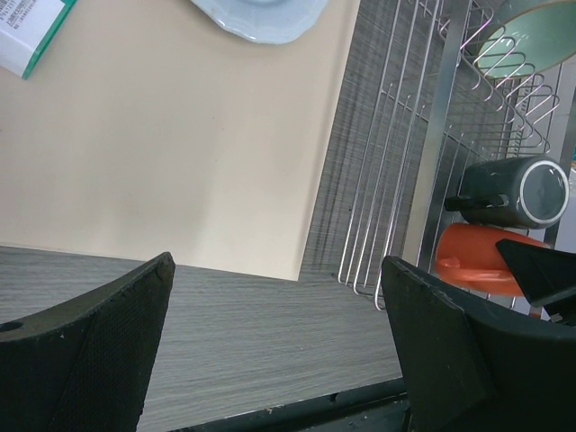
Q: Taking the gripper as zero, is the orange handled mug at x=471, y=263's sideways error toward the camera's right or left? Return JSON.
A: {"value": "right"}
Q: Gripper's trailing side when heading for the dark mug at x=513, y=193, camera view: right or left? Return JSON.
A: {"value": "left"}
